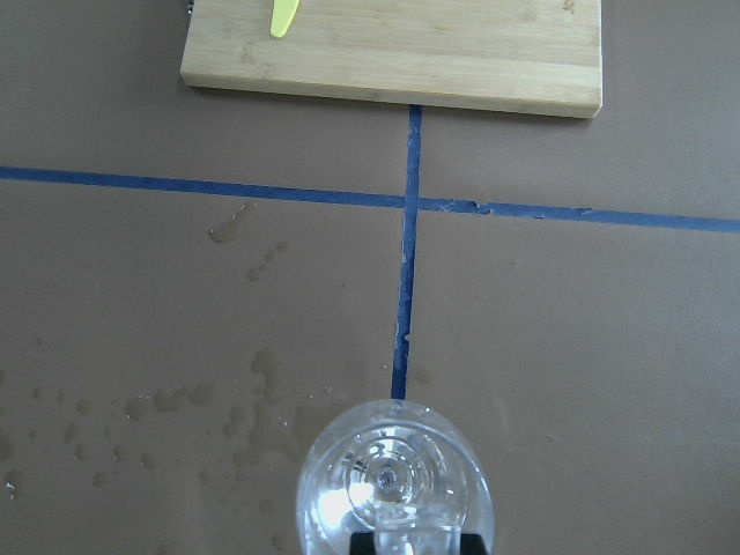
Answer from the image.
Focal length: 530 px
Prompt: What's the camera's distance to the surface at column 162, row 482? (in inches) Answer in JSON.
Response: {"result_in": 14.1}

Prompt: What's the camera's distance to the surface at column 236, row 508? (in inches) Answer in JSON.
Response: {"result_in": 14.0}

Prompt: What's the camera's distance to the surface at column 346, row 356? (in inches) Answer in JSON.
Response: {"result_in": 15.0}

Prompt: What's the camera's distance to the surface at column 650, row 424? (in inches) Answer in JSON.
Response: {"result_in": 14.5}

Prompt: What's the camera's distance to the surface at column 541, row 526? (in inches) Answer in JSON.
Response: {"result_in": 13.9}

Prompt: What's the camera's distance to the surface at column 319, row 39? (in inches) Answer in JSON.
Response: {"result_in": 16.7}

Prompt: Camera distance of the surface at column 194, row 66? (in inches) Answer in JSON.
Response: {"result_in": 16.4}

